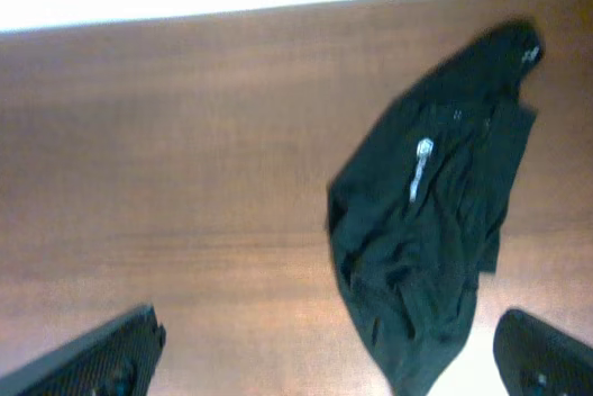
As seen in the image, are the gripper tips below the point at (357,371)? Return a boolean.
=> false
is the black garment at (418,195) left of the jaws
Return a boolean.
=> false
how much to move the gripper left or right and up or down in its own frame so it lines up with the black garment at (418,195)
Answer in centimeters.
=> 12.3 to the right, 14.0 down
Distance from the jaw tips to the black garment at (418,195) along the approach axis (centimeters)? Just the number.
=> 38.4
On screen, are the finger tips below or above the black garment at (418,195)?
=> below
